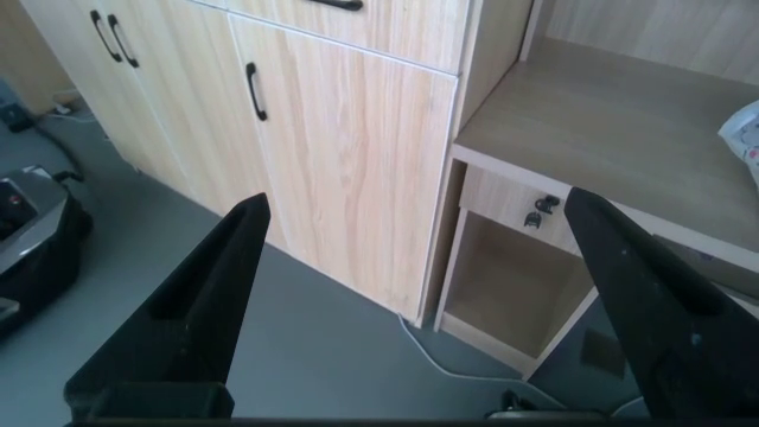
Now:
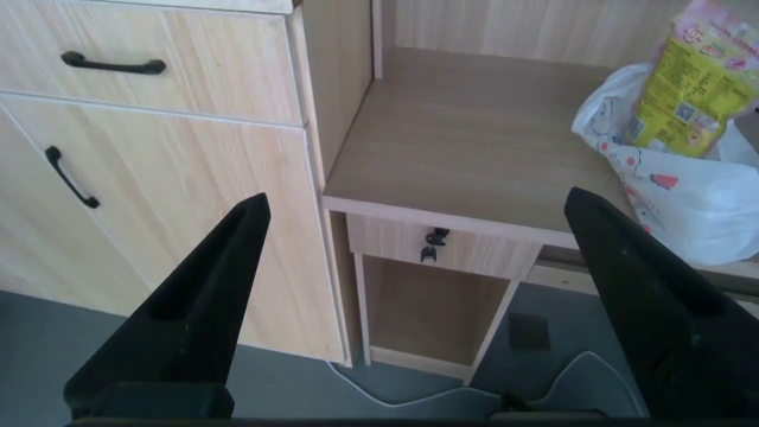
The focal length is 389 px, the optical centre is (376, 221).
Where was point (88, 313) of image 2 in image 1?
[216, 219]
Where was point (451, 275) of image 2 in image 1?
[537, 273]
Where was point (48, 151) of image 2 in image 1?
[247, 66]
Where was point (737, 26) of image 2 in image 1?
out of view
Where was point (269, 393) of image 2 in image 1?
[343, 326]
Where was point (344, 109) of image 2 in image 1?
[489, 76]
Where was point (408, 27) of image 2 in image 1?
[564, 19]
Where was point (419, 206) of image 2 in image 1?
[537, 171]
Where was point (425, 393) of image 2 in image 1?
[482, 373]
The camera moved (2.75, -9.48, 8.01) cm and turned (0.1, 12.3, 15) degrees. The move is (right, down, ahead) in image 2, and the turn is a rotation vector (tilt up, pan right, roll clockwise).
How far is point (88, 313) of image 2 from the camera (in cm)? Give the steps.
Same point in image 1: (216, 219)
Lens distortion: small
With the camera's turn undone = (216, 219) rotated by (-0.1, -12.3, -15) degrees = (114, 278)
Parallax in y = 278 - 313 = -35 px
Pixels from centre = 278 - 221 = 57 px
Depth = (focal length · move down - pixels from centre · move ahead) / parallax = (389 · (-9.48) - 57 · 8.01) / (-35) = (-3687.72 - 456.57) / (-35) = -4144.29 / (-35) = 118.4 cm
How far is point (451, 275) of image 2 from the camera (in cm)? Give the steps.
Same point in image 1: (537, 273)
Lens distortion: small
With the camera's turn undone = (537, 273) rotated by (-0.1, -12.3, -15) degrees = (454, 240)
Parallax in y = 240 - 275 = -35 px
Pixels from centre = 240 - 221 = 19 px
Depth = (focal length · move down - pixels from centre · move ahead) / parallax = (389 · (-9.48) - 19 · 8.01) / (-35) = (-3687.72 - 152.19) / (-35) = -3839.91 / (-35) = 109.7 cm
